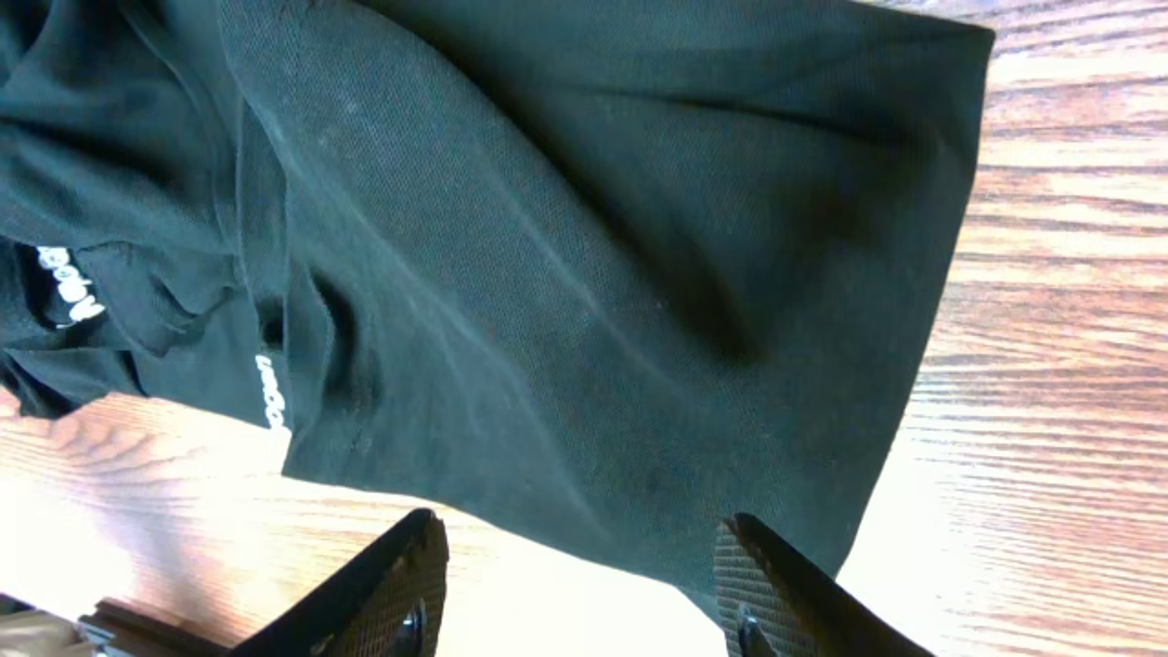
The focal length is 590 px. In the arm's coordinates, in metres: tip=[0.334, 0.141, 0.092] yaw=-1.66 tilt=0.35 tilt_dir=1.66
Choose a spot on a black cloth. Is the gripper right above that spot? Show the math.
Black cloth: at (561, 225)
Spot straight below the gripper: (664, 359)
Gap right in the picture ≈ -0.028 m
Gap up in the picture ≈ 0.030 m
Picture right, in the arm's axes = (cos(yaw), sin(yaw)) = (cos(-1.66), sin(-1.66)) = (-0.089, -0.996)
Picture up, in the arm's axes = (-sin(yaw), cos(yaw)) = (0.996, -0.089)
Move = gap right · picture right + gap up · picture up = -0.028 · (-0.089, -0.996) + 0.030 · (0.996, -0.089) = (0.032, 0.025) m
Goal = tip + move = (0.334, 0.141) + (0.032, 0.025) = (0.366, 0.166) m
Distance to move = √(0.032² + 0.025²) = 0.041 m
Lined up (within 0.02 m)? 0.041 ≥ 0.02, so no
